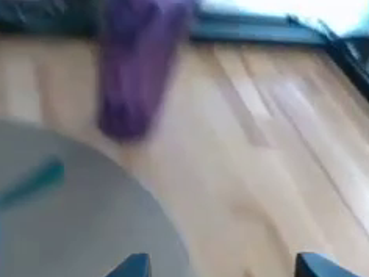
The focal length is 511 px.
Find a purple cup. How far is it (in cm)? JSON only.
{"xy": [143, 43], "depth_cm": 43.2}
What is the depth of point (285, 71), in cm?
68.2
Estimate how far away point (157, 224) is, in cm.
44.0
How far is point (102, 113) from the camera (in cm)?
49.8
